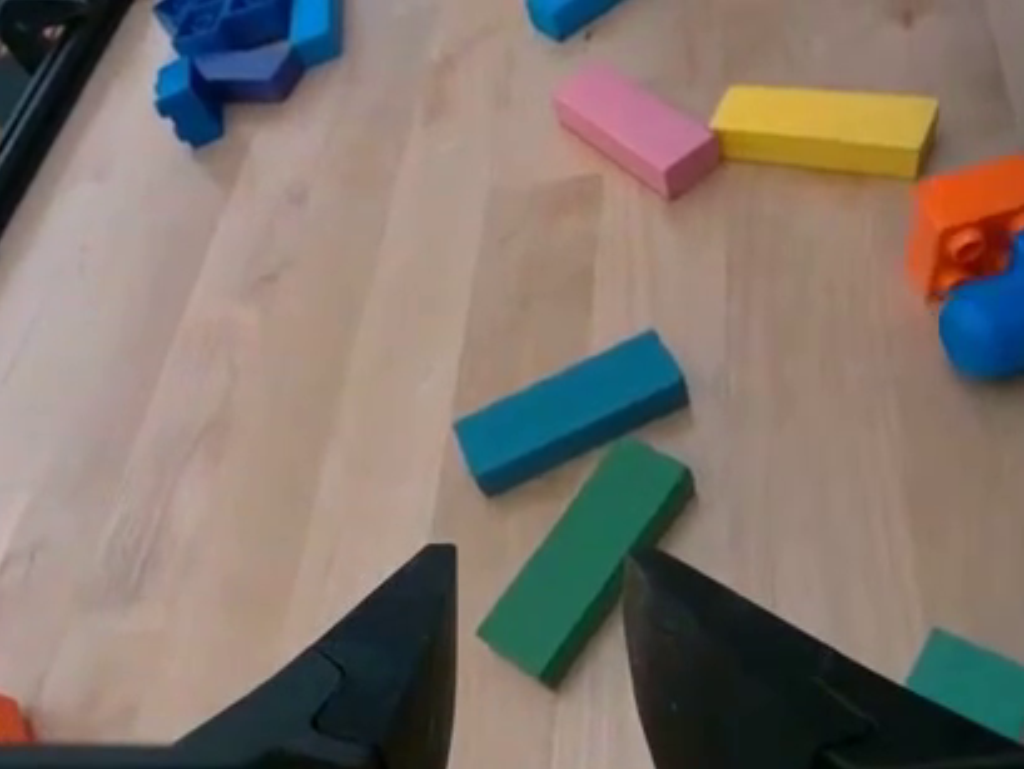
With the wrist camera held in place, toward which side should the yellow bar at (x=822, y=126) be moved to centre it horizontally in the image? left
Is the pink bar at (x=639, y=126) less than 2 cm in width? nope
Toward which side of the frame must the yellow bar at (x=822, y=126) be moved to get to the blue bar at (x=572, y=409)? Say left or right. left
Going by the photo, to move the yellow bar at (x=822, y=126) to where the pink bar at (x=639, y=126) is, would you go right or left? left
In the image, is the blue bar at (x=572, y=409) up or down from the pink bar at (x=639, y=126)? down
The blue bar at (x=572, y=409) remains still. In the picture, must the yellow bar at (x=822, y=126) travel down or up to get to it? down
